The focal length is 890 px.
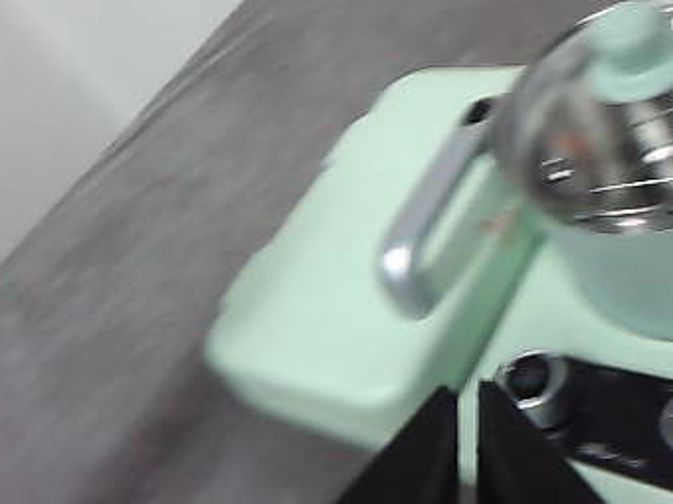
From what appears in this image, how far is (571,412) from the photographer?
15.97 inches

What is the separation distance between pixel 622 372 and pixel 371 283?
5.84 inches

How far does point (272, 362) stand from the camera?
0.50 metres

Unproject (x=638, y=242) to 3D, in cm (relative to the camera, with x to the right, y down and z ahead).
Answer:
(12.5, -0.4, 35.8)

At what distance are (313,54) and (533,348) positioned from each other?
0.55 m

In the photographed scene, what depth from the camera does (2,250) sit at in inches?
64.13

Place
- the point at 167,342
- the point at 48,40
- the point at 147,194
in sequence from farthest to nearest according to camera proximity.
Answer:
the point at 48,40
the point at 147,194
the point at 167,342

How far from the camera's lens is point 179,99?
1.01 m

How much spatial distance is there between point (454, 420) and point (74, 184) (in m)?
0.94

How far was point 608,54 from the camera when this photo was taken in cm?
37.3

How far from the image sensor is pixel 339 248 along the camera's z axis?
20.89 inches

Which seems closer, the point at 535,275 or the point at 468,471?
the point at 468,471

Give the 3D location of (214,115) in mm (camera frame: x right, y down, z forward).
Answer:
(-124, -141, 941)

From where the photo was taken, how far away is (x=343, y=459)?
0.54 meters

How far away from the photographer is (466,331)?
456 mm

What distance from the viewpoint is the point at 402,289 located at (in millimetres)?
447

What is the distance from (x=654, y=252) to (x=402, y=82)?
0.989 ft

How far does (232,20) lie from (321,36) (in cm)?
19.6

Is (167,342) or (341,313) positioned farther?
(167,342)

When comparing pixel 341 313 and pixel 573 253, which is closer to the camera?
pixel 573 253

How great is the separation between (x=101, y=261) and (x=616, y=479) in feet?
1.92

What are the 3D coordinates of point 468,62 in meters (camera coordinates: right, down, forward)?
(0.113, -0.165, 0.760)

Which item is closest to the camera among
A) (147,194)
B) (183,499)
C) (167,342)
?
(183,499)
